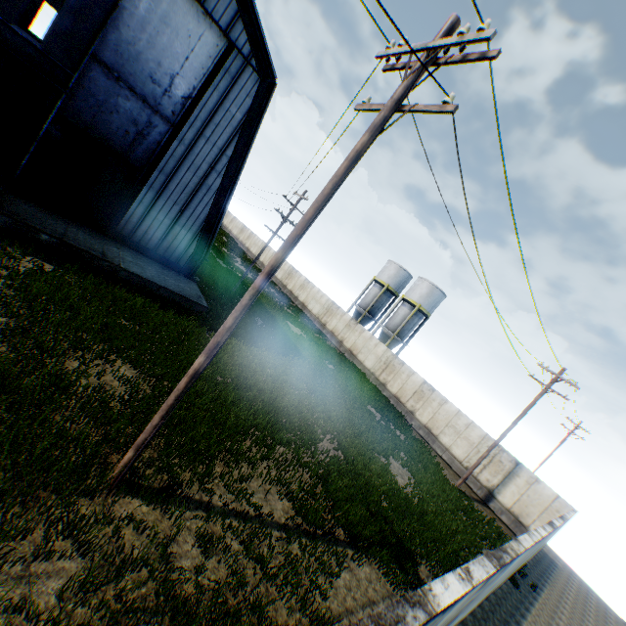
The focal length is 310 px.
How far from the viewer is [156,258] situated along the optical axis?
55.5 ft

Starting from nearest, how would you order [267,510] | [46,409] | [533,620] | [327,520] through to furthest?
1. [46,409]
2. [267,510]
3. [327,520]
4. [533,620]

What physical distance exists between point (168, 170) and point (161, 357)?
9991 millimetres

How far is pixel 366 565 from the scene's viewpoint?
869cm

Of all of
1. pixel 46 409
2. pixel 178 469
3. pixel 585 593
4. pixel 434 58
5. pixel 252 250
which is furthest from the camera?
pixel 252 250

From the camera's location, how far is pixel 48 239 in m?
11.5

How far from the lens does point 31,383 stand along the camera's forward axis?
6.07m

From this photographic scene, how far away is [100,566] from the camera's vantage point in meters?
4.81

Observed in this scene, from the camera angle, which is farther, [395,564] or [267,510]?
[395,564]

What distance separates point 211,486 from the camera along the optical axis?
741 cm

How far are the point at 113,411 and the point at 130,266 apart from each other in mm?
8860

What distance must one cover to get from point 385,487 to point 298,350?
1078 centimetres

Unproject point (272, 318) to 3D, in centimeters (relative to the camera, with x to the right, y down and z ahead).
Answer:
(-329, 44, 2541)

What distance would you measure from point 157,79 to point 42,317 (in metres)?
11.3

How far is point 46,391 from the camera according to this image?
6.25 metres

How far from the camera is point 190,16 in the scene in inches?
511

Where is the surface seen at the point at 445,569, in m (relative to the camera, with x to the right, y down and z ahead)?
(4.37, 8.46, 10.31)

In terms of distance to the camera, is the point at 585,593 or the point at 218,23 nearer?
the point at 218,23

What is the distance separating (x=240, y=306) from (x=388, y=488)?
11.7m

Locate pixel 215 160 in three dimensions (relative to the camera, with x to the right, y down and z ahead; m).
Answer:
(-4.99, -7.80, 16.05)

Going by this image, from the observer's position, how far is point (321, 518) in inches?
359

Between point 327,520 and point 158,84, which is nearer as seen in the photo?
point 327,520

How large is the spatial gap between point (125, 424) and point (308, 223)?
581cm
